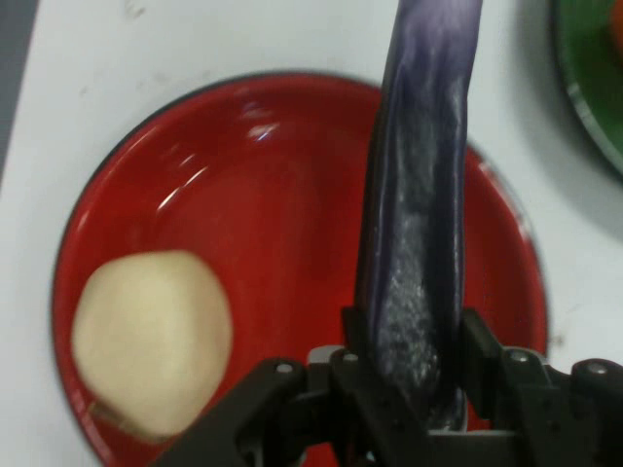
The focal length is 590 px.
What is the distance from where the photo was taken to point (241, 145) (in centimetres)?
32.1

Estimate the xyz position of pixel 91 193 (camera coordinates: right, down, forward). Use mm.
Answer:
(-112, -20, 301)

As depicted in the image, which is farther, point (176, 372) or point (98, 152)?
point (98, 152)

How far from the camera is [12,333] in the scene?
0.335m

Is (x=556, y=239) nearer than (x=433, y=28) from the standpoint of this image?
No

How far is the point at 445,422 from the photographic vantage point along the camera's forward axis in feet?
0.573

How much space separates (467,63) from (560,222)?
0.151 meters

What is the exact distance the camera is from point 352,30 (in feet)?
1.057

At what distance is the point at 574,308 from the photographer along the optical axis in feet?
1.005

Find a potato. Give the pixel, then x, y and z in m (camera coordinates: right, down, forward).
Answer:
[151, 341], at (-0.072, 0.048, 0.264)

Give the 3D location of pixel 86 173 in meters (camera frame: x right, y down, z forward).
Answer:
(-0.127, -0.033, 0.335)

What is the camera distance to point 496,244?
0.940 ft

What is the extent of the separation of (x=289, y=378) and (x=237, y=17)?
25.2 cm

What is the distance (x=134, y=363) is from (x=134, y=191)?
0.313 ft

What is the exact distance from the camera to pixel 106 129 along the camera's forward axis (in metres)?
0.334

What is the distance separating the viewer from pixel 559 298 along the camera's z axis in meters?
0.307

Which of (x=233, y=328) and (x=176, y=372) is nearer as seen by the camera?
(x=176, y=372)

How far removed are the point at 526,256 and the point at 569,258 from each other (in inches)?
1.85
